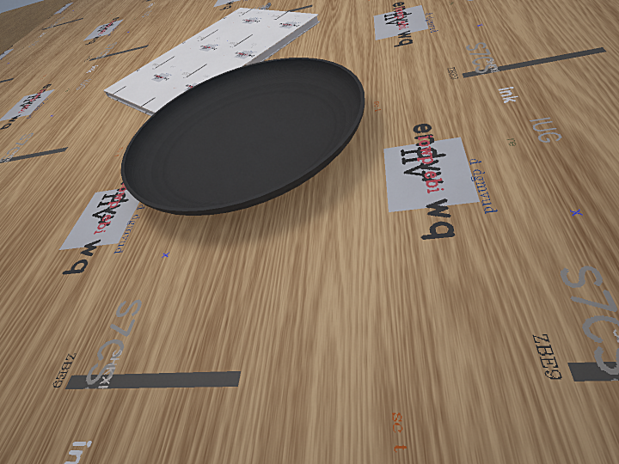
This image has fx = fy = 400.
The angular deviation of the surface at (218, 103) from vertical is 65 deg.
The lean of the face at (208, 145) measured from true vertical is 90 deg.
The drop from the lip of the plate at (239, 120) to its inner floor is 2.2 centimetres.
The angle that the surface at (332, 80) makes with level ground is 39 deg.
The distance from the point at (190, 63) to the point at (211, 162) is 21.5 centimetres.
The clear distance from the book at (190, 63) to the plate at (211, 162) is 1.6 centimetres.
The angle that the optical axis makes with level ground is 46 deg.
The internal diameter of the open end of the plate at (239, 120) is 19.8 centimetres.
